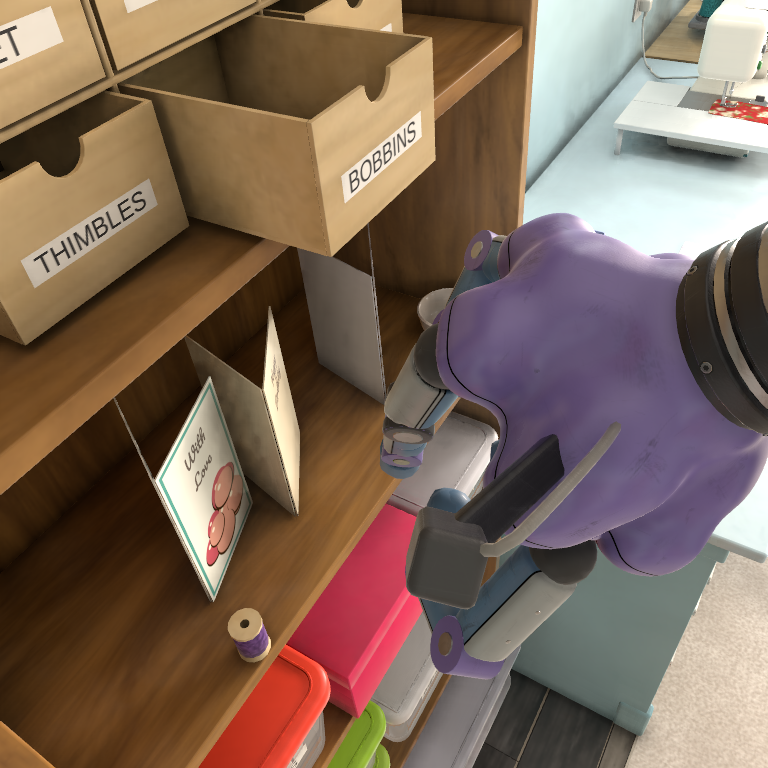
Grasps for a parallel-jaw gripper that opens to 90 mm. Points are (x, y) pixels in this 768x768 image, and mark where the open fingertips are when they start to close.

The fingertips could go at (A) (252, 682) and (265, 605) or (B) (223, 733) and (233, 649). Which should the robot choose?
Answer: A

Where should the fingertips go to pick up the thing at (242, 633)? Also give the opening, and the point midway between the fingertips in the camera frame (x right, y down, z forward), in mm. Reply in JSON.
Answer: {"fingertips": [[225, 656], [279, 627]], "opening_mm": 49, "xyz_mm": [-110, 216, 596]}

